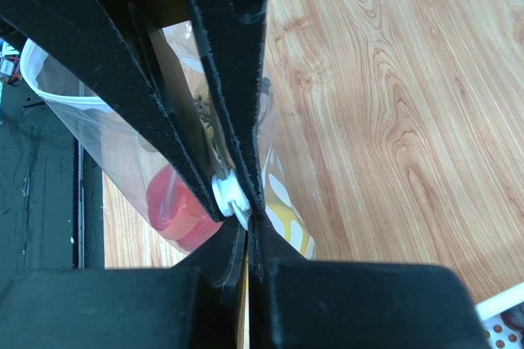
The lateral correction needed for the white basket at 504,338 is to the right.
The white basket at 504,338 lies at roughly 0.276 m from the camera.
